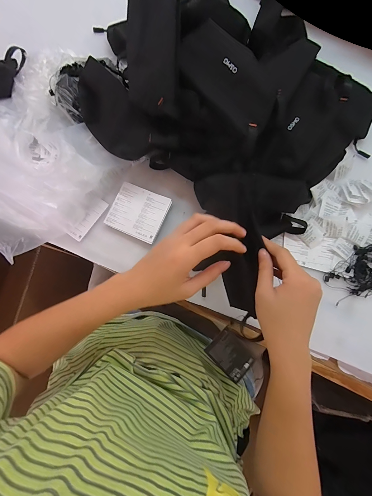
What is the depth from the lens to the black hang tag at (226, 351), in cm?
37.1
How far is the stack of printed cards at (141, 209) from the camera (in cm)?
44.9
